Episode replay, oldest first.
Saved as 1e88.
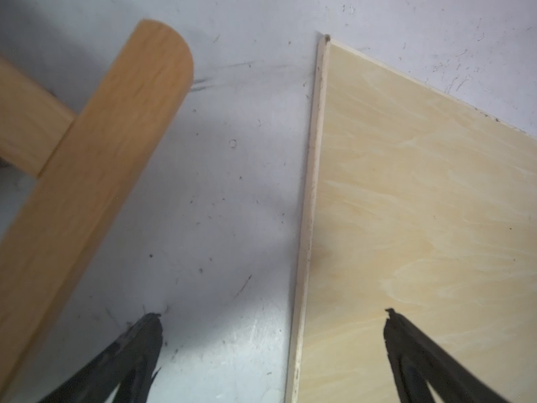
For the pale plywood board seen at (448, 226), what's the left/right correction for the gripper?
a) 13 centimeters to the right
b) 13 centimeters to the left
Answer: a
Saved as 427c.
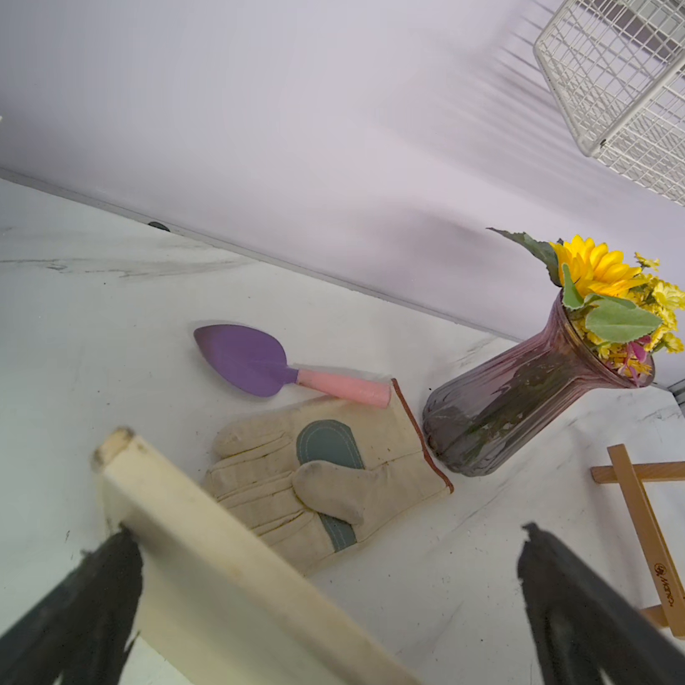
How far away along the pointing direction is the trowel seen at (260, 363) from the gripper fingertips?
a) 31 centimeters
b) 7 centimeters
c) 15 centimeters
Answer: a
